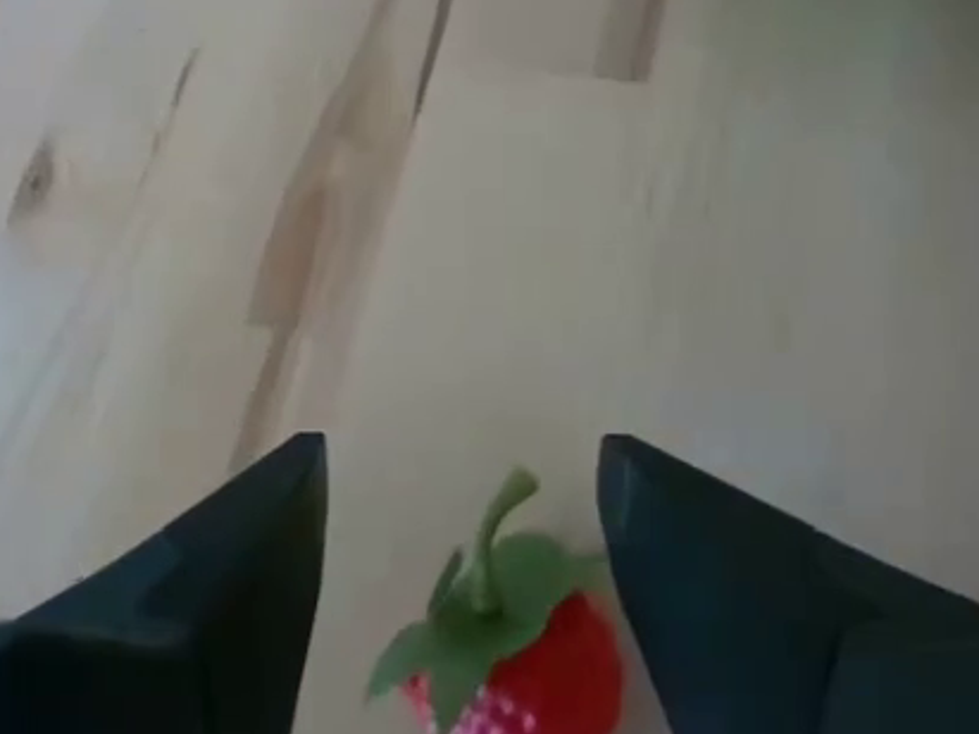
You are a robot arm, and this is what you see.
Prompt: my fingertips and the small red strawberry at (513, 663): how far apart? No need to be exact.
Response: I estimate 3 centimeters.

